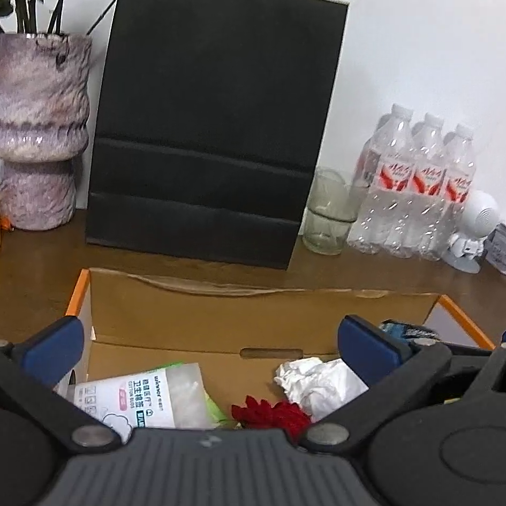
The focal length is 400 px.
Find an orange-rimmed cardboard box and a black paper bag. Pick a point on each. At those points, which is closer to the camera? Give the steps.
Orange-rimmed cardboard box: pixel (140, 322), depth: about 31.6 cm
Black paper bag: pixel (218, 85), depth: about 42.5 cm
Comparison: 31.6 < 42.5
Closer to the camera: orange-rimmed cardboard box
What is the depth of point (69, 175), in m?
0.50
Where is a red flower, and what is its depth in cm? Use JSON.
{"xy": [259, 416], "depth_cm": 22.1}
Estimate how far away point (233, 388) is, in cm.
29.7
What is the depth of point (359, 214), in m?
0.56
